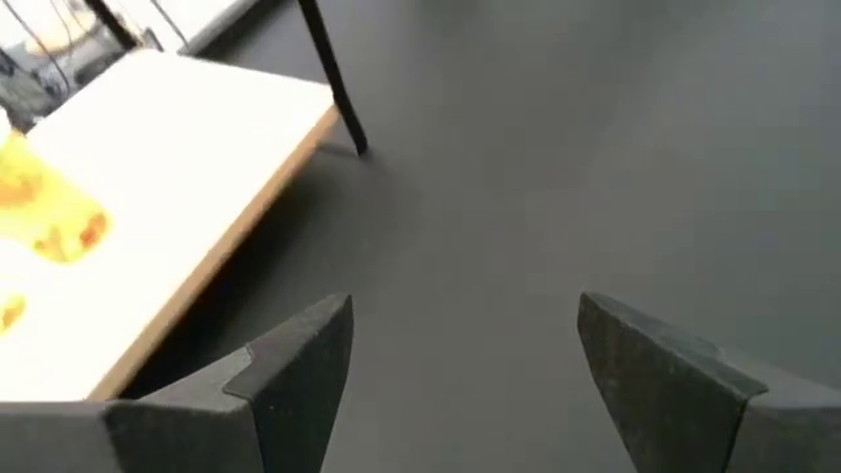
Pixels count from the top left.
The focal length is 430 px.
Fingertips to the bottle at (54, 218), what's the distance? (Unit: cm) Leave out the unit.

20.5

